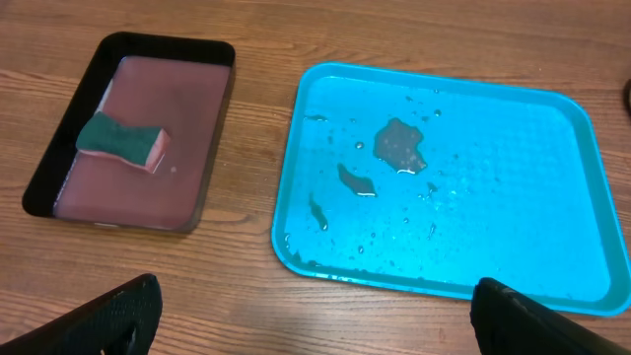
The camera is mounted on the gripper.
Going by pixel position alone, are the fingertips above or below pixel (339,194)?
Below.

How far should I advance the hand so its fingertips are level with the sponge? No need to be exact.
11 in.

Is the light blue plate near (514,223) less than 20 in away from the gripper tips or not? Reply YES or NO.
YES.

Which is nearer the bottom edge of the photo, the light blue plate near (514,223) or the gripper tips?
The gripper tips.

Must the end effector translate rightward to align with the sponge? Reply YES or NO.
NO.

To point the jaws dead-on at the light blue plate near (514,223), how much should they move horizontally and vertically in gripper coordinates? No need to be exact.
Right by 10 in; down by 6 in.

